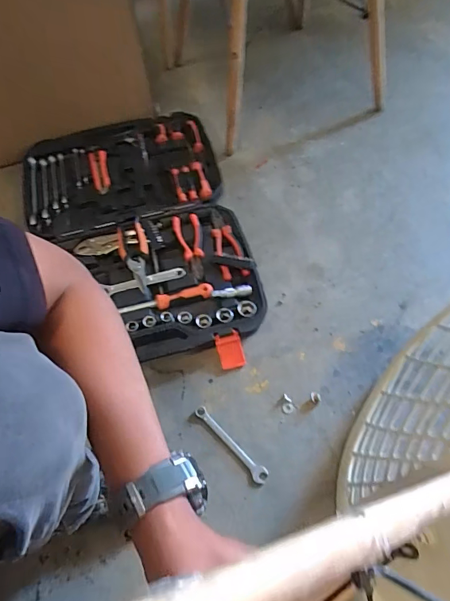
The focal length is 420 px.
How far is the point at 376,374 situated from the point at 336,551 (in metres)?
0.521

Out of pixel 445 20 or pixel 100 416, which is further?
pixel 445 20

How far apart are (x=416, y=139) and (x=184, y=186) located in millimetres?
553

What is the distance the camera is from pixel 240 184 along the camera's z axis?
94.3 cm

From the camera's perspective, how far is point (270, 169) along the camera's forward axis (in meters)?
0.973

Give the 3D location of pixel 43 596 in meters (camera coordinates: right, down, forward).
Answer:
(-0.256, 0.416, 0.586)

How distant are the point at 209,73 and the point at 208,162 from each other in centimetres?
39.8

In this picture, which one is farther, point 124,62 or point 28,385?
point 124,62

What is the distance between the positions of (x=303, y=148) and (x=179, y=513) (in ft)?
2.934

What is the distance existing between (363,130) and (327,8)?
49.9 centimetres

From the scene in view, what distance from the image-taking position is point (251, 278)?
0.781 m

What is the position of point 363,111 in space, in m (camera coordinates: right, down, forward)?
(0.350, -0.478, 1.051)

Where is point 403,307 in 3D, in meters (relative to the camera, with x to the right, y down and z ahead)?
(0.338, 0.014, 0.789)

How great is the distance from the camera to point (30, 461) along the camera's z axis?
234 millimetres

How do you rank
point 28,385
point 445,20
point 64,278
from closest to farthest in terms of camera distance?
point 28,385, point 64,278, point 445,20

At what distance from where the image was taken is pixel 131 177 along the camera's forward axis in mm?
943

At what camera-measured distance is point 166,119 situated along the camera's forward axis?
1.035 meters

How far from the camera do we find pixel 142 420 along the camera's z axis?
325mm

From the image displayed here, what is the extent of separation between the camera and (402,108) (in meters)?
1.025

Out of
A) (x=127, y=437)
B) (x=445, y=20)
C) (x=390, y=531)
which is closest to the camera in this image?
(x=390, y=531)

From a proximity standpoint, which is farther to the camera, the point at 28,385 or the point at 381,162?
the point at 381,162

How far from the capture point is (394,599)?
51.9cm

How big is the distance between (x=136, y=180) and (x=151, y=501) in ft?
2.585
